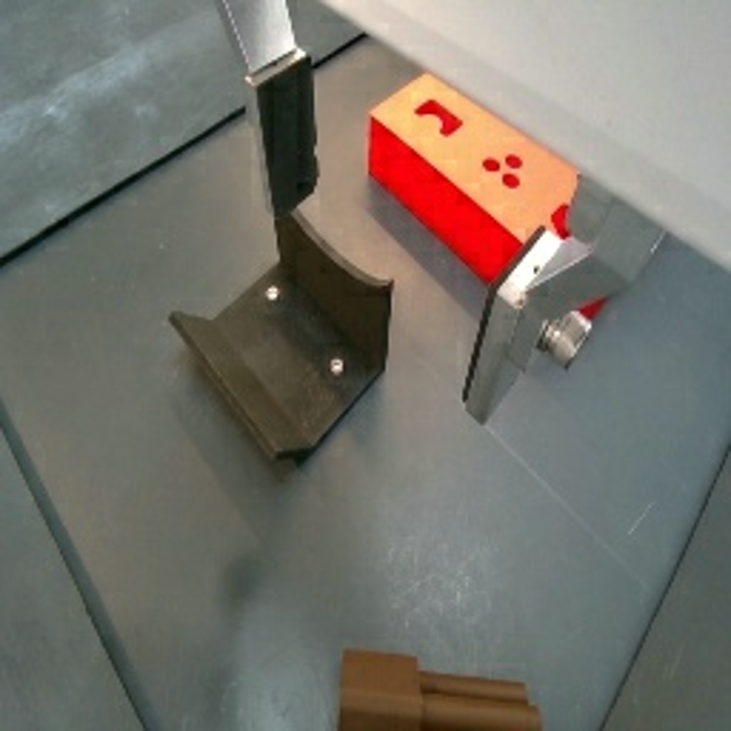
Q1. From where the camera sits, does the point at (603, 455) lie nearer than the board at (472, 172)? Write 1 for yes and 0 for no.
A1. 1

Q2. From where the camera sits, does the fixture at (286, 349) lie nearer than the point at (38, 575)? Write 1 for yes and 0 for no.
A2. 0

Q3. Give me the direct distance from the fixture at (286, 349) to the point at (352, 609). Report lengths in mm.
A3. Around 150 mm.

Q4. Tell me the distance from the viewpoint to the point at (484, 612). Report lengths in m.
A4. I'd estimate 0.269 m.

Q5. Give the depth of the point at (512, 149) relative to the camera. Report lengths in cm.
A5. I'd estimate 38.4 cm.

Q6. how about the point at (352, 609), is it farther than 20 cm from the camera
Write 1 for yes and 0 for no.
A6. 1

